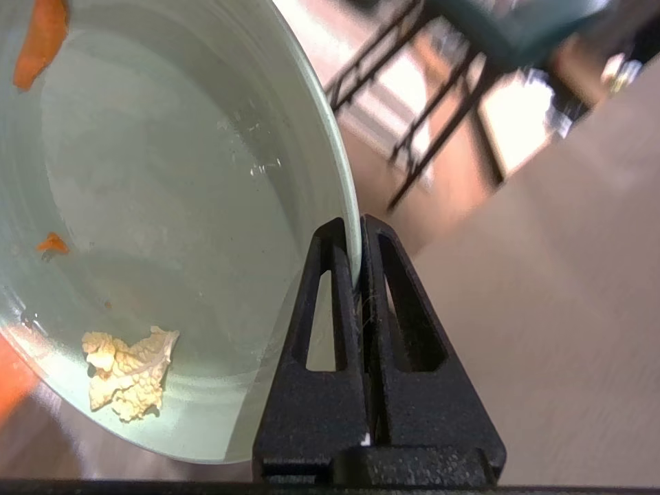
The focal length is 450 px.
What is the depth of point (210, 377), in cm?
19.6
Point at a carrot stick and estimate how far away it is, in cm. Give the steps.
Position in the image: (40, 41)
Edge pixels: (25, 39), (59, 49)
Span in pixels = √((59 - 25)² + (49 - 39)²) = 35 px
True span ≈ 1.3 cm
Distance = focal length · true span / span in pixels = 450 · 1.3 / 35 = 16.7 cm
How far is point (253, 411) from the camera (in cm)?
18.1
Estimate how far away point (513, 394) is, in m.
0.448
